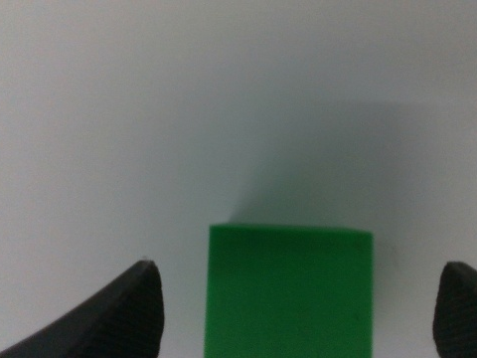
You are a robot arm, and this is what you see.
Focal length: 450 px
33 mm forward along the gripper axis — would that still leave it short of the green cube located at (289,288)?
no
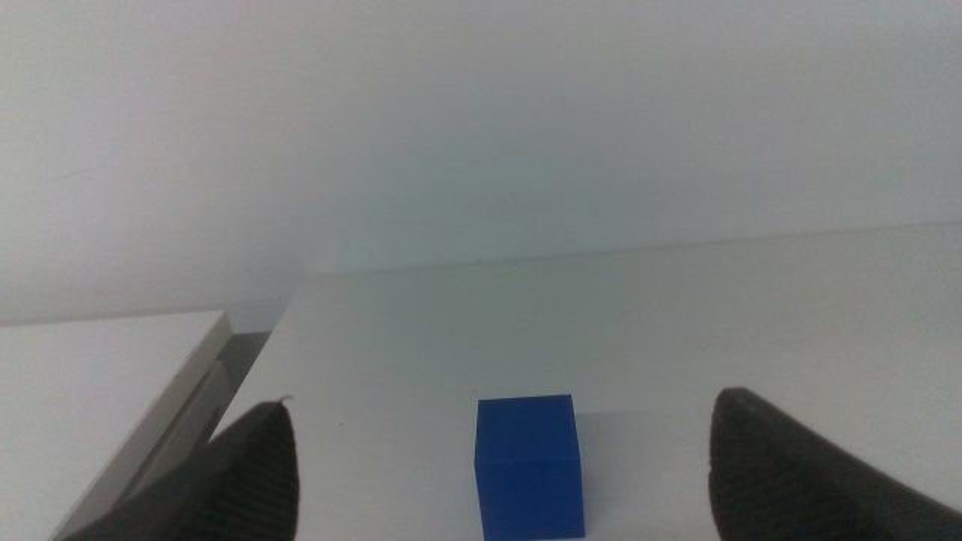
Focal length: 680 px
100 mm forward along the gripper axis — would that still leave it short of the blue cube located at (528,463)?
yes
